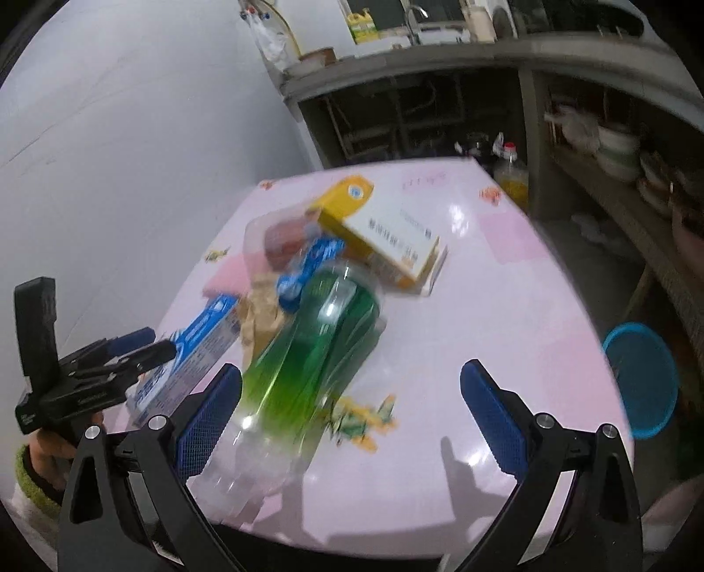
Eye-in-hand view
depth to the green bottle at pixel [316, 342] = 0.19 m.
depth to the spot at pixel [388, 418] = 0.19 m.
